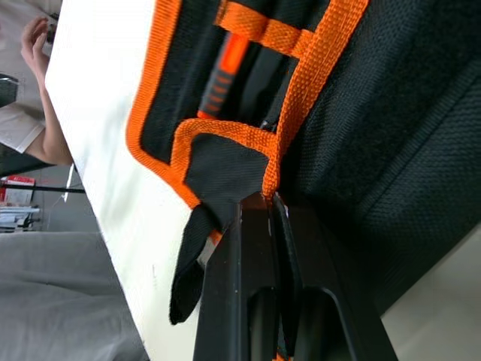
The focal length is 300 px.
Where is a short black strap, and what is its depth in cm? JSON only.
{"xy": [189, 272], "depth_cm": 14.0}
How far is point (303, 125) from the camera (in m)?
0.09
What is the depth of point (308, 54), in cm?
8.1
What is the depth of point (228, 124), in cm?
11.1
